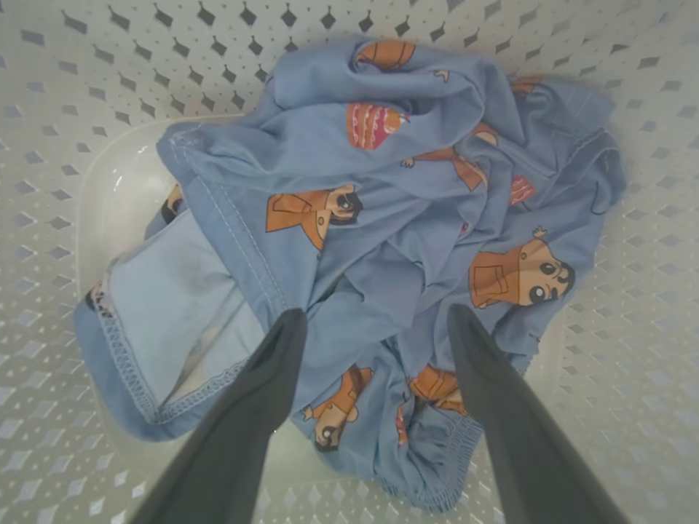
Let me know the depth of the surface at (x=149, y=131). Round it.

6 inches

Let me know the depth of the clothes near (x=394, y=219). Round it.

5 inches

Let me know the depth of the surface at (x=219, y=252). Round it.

5 inches

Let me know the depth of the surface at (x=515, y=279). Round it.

5 inches

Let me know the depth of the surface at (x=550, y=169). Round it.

5 inches

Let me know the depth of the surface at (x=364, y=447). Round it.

6 inches

